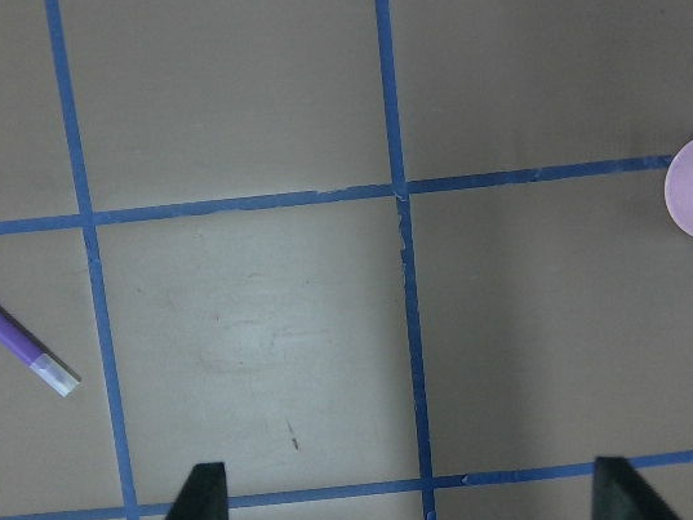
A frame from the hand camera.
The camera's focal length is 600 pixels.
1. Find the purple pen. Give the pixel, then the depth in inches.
[9, 332], 18.3 in
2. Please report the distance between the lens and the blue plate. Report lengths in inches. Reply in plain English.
This photo doesn't show any blue plate.
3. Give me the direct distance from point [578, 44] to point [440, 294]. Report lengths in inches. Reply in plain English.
Approximately 8.4 in.
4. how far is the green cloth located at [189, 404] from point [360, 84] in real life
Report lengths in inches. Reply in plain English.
I can't see the green cloth here.
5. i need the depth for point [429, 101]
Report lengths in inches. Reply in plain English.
Its depth is about 17.5 in.
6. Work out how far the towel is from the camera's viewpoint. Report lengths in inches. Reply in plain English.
I can't tell, because I don't see any towel.
